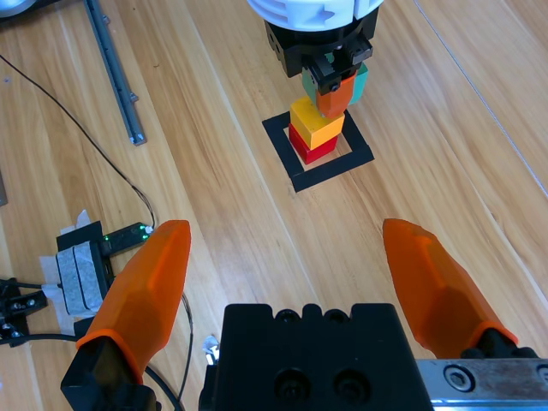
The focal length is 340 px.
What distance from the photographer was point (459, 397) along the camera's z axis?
0.07 m

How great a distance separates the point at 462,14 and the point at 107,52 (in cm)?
47.3

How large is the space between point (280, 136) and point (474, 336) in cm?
35.0

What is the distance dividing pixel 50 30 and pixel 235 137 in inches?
12.65

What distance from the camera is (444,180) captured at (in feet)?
1.27

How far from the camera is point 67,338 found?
0.37 m

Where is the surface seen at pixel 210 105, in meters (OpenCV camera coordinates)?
(-0.081, -0.137, 0.428)

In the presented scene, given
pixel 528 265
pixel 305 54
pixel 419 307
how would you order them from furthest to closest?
pixel 528 265 > pixel 305 54 > pixel 419 307

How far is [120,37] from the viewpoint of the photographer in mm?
462

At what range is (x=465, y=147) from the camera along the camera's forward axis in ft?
1.29

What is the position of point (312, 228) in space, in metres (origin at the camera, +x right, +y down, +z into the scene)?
(0.044, 0.018, 0.383)

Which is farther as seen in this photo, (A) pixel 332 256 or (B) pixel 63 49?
(B) pixel 63 49

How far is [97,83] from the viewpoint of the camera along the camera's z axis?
1.463 feet

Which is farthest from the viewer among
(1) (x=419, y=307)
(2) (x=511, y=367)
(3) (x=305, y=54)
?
(3) (x=305, y=54)

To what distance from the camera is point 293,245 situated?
380 millimetres

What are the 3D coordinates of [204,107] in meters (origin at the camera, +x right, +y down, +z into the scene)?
(-0.089, -0.134, 0.428)

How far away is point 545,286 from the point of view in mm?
353

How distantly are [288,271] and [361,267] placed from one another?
0.267 feet

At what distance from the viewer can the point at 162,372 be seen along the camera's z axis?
1.167 feet

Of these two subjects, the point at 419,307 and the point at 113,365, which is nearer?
the point at 113,365

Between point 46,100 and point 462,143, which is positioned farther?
point 46,100

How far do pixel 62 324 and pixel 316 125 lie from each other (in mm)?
355

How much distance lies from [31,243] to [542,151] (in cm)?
61.5
